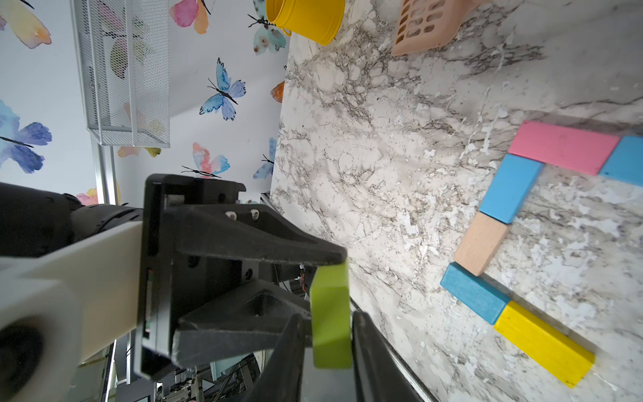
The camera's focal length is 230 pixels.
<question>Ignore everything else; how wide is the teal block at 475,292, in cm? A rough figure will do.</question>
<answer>3</answer>
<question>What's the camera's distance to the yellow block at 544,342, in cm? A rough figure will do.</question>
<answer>20</answer>
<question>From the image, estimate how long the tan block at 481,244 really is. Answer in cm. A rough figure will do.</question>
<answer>6</answer>
